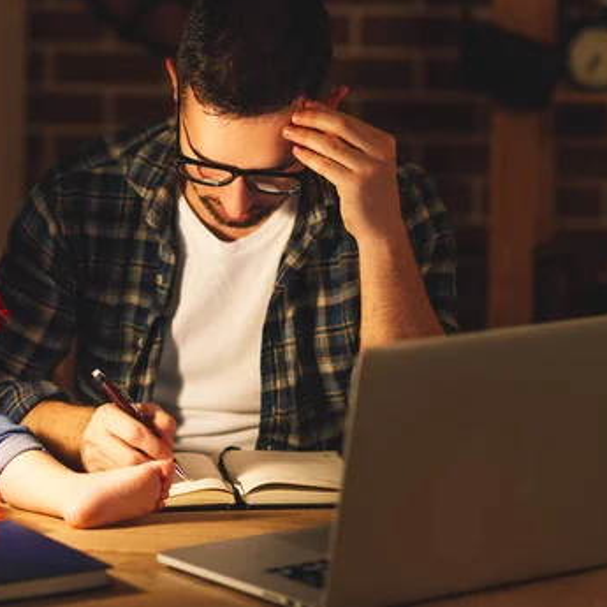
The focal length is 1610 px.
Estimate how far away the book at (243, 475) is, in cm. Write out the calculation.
Endpoints: (175, 482), (341, 478)
True size ≈ 16.9 cm
Size in pixels = √((341 − 175)² + (482 − 478)²) = 166 px
Depth = focal length × true size / size in pixels = 1610 × 16.9 / 166 = 163.9 cm
